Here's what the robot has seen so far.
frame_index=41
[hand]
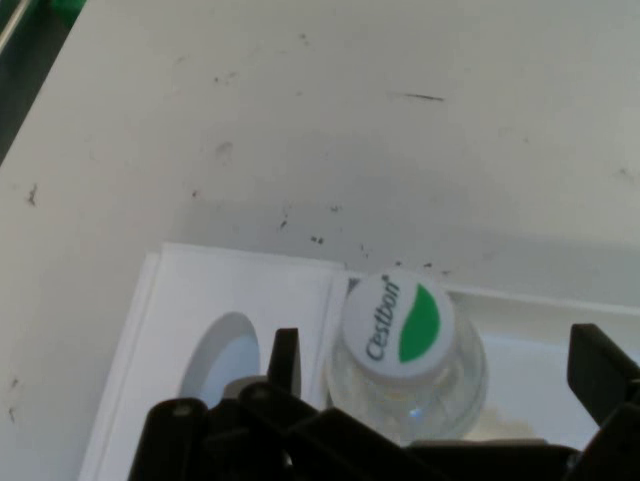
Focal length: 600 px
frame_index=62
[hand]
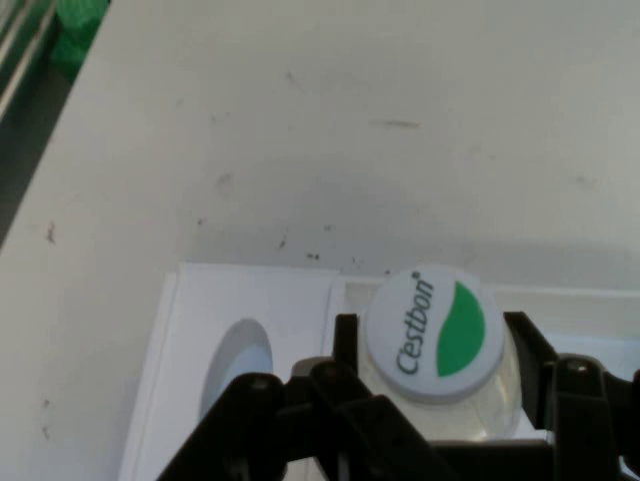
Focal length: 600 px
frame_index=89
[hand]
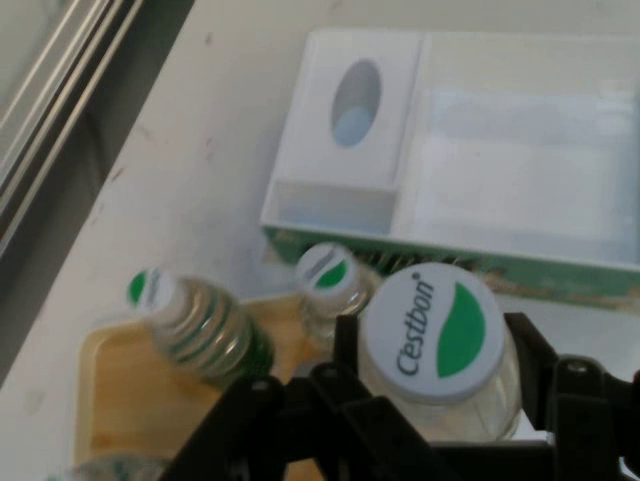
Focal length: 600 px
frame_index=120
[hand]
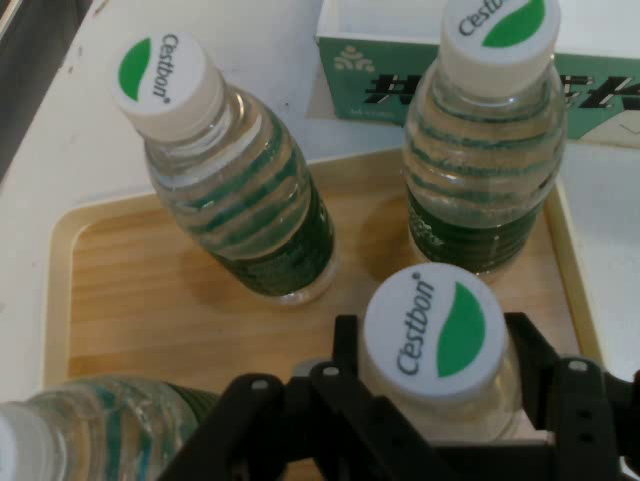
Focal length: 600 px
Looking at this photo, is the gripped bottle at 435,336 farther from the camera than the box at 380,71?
No.
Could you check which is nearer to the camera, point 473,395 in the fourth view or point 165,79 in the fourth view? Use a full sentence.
Of point 473,395 in the fourth view and point 165,79 in the fourth view, the shallower in depth is point 473,395 in the fourth view.
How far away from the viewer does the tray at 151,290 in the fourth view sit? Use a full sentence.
Relative to the camera, the tray at 151,290 in the fourth view sits at a depth of 37.6 cm.
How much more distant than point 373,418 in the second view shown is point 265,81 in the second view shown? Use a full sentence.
The extra depth of point 265,81 in the second view shown over point 373,418 in the second view shown is 40.9 cm.
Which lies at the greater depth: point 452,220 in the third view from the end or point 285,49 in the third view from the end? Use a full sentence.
Between point 452,220 in the third view from the end and point 285,49 in the third view from the end, the greater distance from the camera belongs to point 285,49 in the third view from the end.
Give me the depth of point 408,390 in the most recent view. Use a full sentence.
Relative to the camera, point 408,390 in the most recent view sits at a depth of 14.5 cm.
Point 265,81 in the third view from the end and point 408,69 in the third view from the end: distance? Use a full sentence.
The 3D distance between point 265,81 in the third view from the end and point 408,69 in the third view from the end comes to 12.1 cm.
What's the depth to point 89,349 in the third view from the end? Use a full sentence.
Measured from the camera, point 89,349 in the third view from the end is 44.5 cm away.
